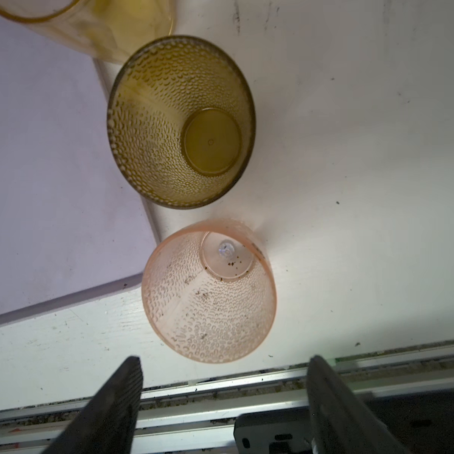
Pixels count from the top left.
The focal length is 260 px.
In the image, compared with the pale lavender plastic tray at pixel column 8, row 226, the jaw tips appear lower.
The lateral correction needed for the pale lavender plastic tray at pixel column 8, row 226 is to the left.
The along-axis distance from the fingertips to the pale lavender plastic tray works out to 14.7 centimetres.
